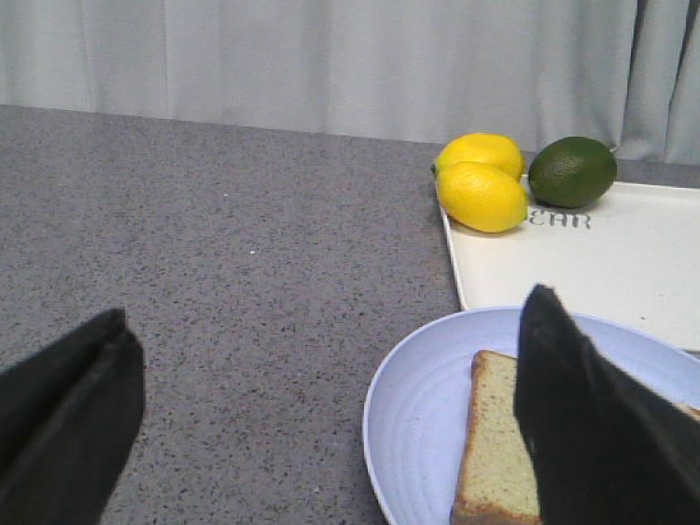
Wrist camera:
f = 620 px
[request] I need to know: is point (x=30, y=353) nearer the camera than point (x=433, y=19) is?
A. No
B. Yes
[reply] B
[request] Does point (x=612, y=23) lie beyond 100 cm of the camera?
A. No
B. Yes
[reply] A
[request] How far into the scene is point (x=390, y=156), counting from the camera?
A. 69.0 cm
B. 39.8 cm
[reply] A
